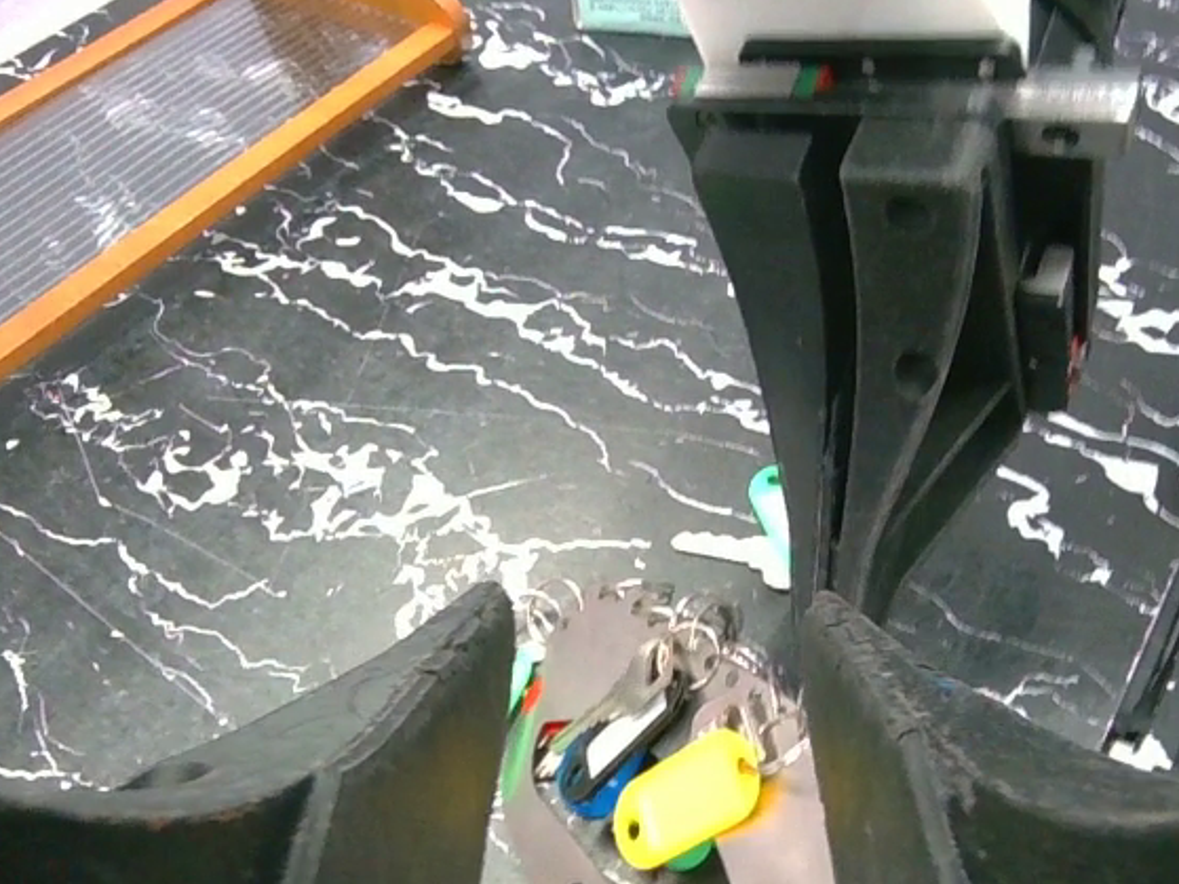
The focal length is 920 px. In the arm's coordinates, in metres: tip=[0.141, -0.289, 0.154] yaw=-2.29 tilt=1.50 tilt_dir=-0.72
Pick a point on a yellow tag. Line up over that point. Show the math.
Yellow tag: pixel (688, 798)
Spot straight below the gripper: (683, 773)
Offset right in the image ≈ 0.001 m
Offset up in the image ≈ -0.006 m
Image right, in the arm's axes = (cos(yaw), sin(yaw)) = (cos(-2.29), sin(-2.29)) = (-0.659, -0.752)
Image up, in the arm's axes = (-sin(yaw), cos(yaw)) = (0.752, -0.659)
Move = offset right × image right + offset up × image up = 0.001 × (-0.659, -0.752) + (-0.006) × (0.752, -0.659) = (-0.005, 0.003) m
Goal = tip + move = (0.141, -0.289) + (-0.005, 0.003) = (0.136, -0.286) m
Length of the move = √((-0.005)² + 0.003²) = 0.006 m
Lined up before moving (within 0.02 m)? 0.006 < 0.02, so yes
